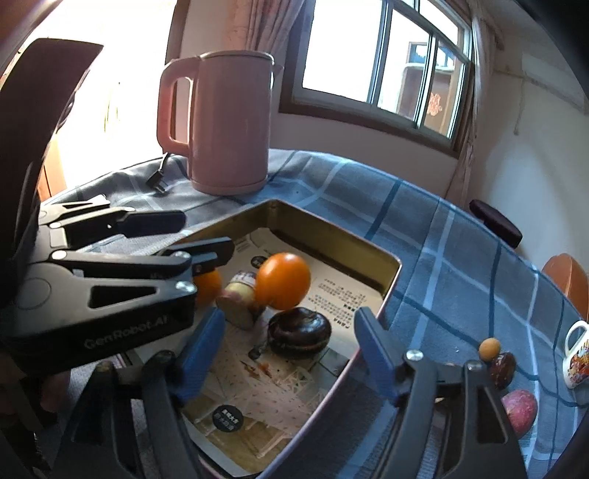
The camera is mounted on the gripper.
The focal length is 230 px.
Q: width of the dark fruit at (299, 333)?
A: The real-world width of the dark fruit at (299, 333) is close to 4.0 cm.
